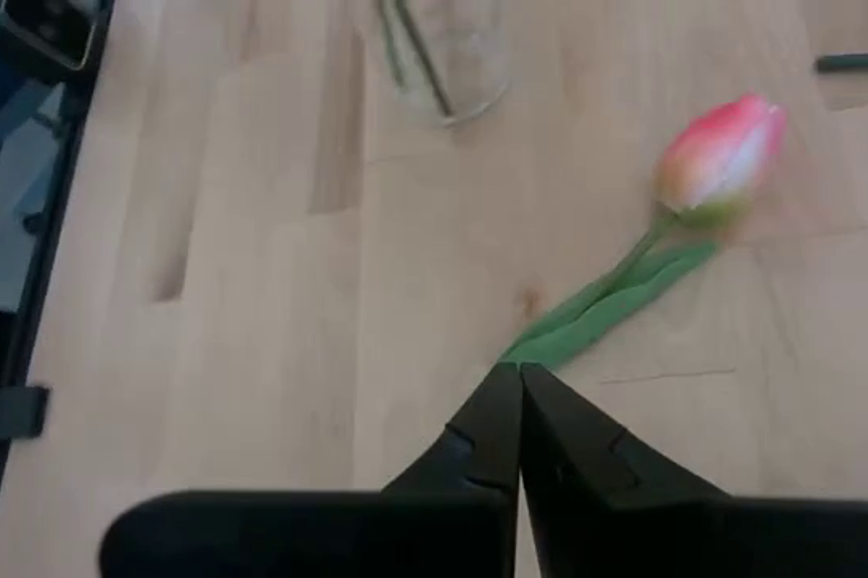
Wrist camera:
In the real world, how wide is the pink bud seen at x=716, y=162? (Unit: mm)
29 mm

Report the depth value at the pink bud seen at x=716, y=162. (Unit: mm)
159 mm

